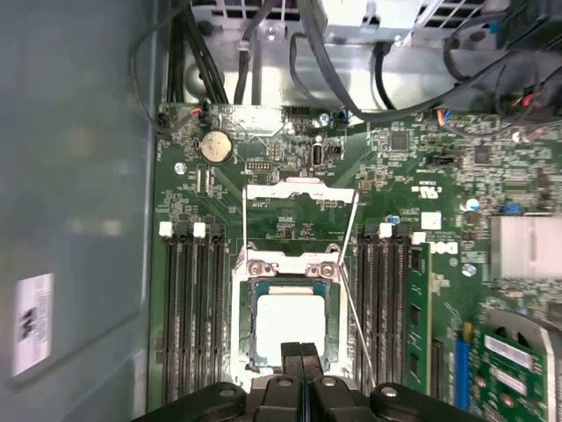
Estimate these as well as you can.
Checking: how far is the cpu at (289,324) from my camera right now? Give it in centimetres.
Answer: 21.9 cm.
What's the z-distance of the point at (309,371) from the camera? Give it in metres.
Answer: 0.125 m.
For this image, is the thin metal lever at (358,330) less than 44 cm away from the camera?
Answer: Yes.
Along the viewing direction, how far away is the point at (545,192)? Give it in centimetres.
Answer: 23.7 cm.
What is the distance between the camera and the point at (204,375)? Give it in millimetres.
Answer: 222 mm.
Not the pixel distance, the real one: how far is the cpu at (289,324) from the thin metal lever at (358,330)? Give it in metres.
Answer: 0.046 m.
